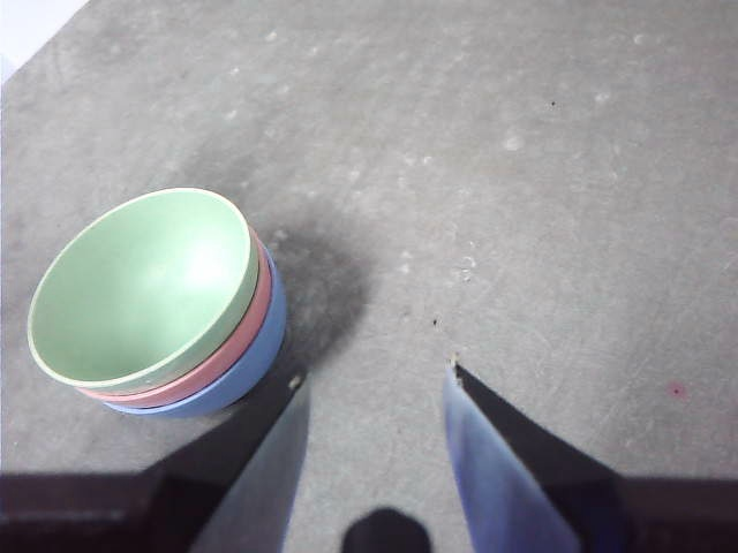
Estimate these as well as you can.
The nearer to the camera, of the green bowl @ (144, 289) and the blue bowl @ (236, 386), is the blue bowl.
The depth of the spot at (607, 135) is 434 mm.
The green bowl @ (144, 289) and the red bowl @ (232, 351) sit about 128 mm from each other.
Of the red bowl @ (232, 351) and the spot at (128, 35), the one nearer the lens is the red bowl @ (232, 351).
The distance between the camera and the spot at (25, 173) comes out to 631 mm.
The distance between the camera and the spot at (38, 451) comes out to 416 mm.
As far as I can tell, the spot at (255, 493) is 87 mm from the camera.
